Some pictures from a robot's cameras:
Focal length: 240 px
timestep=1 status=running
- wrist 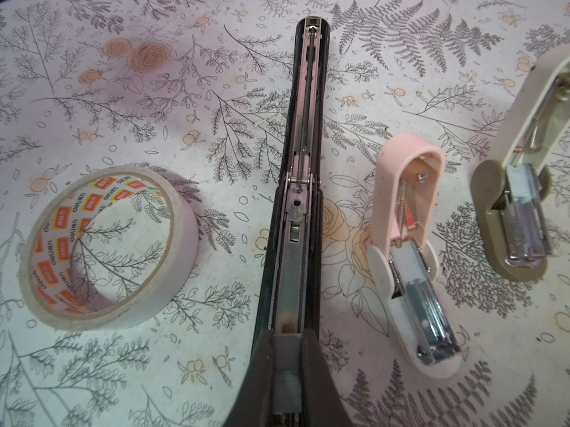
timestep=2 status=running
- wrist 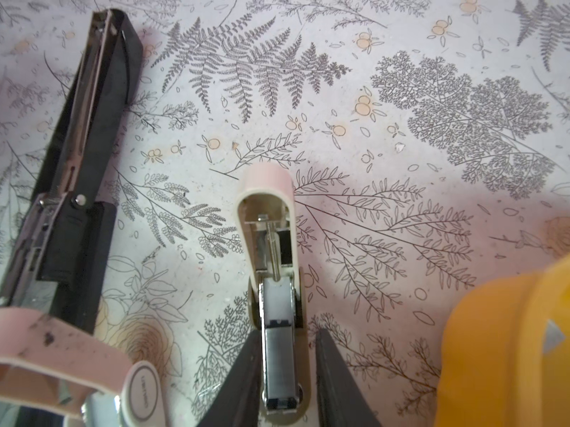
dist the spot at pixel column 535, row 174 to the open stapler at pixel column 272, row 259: 17.3cm
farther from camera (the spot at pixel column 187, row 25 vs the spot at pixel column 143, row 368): the spot at pixel column 187, row 25
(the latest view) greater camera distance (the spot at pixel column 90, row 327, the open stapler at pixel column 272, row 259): the spot at pixel column 90, row 327
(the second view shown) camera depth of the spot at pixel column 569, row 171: 14.6cm
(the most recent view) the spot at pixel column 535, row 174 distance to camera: 14.7cm
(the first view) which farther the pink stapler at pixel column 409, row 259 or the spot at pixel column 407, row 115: the spot at pixel column 407, row 115
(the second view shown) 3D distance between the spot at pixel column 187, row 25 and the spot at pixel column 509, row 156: 26.5cm
